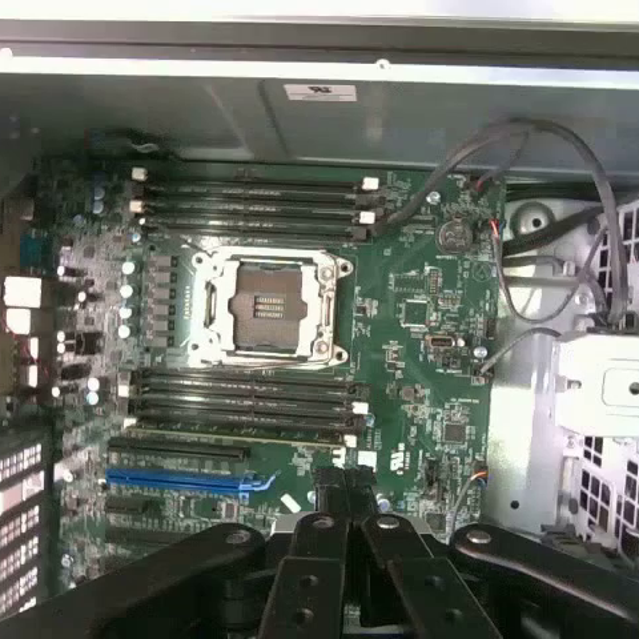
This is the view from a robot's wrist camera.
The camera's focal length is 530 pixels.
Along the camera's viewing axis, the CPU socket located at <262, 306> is 33 cm out.
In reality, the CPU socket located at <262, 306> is 9 cm wide.
